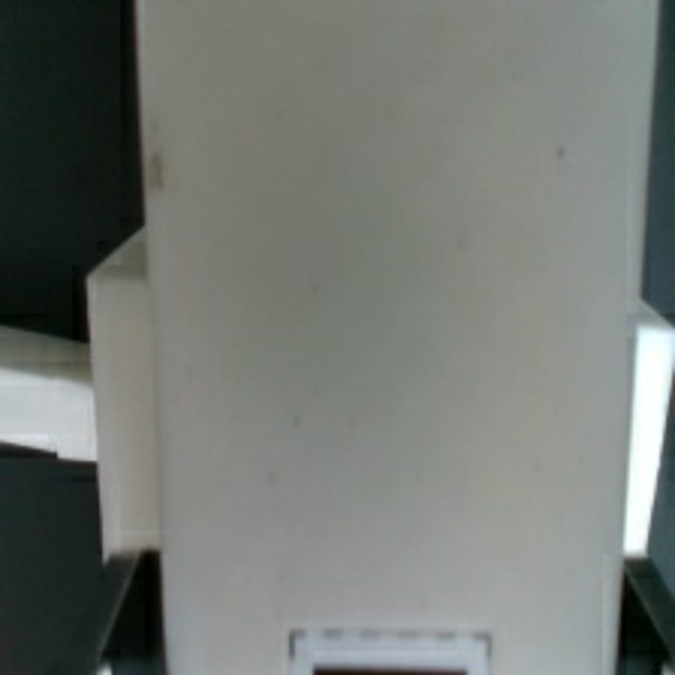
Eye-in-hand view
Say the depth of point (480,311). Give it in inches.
About 2.7 inches.
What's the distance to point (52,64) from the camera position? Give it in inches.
Around 8.6 inches.
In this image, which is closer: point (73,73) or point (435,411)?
Closer: point (435,411)
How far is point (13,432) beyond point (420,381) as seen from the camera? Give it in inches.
5.8 inches farther.
